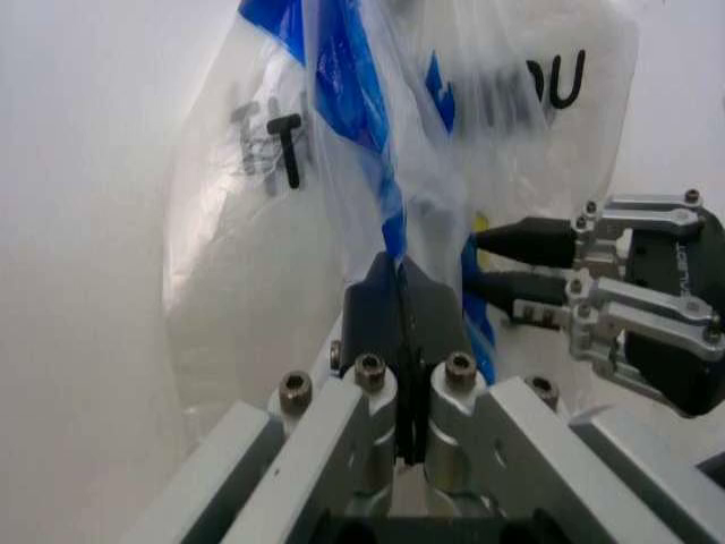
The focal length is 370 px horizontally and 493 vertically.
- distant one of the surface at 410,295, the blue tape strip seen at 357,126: the blue tape strip seen at 357,126
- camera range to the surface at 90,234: 225mm
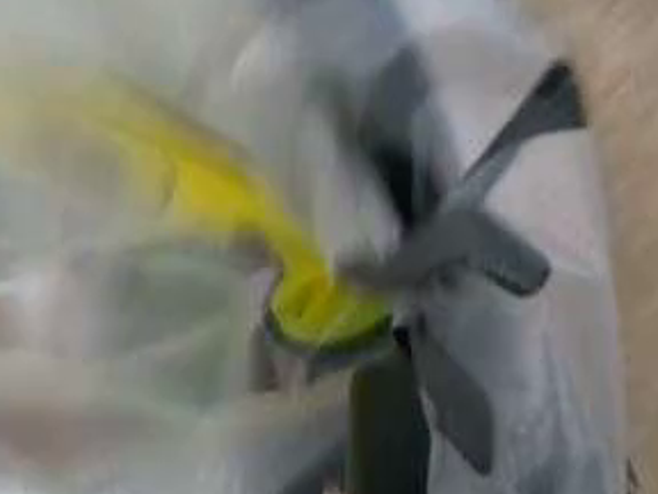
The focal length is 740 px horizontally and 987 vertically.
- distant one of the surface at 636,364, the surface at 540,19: the surface at 540,19
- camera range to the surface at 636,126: 402mm
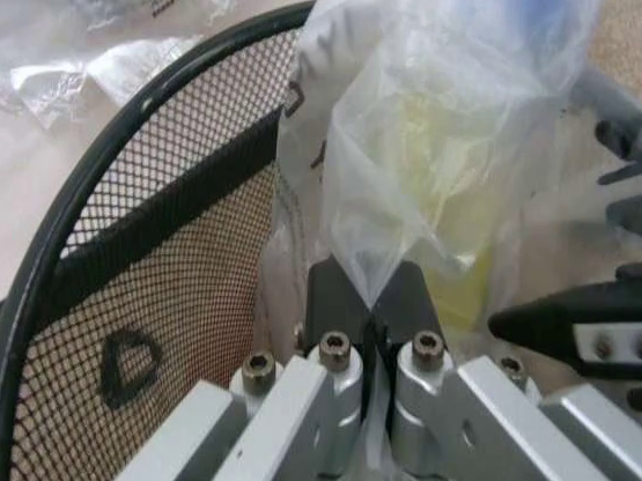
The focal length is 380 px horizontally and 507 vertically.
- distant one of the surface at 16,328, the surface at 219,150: the surface at 219,150
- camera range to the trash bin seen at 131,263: 418mm
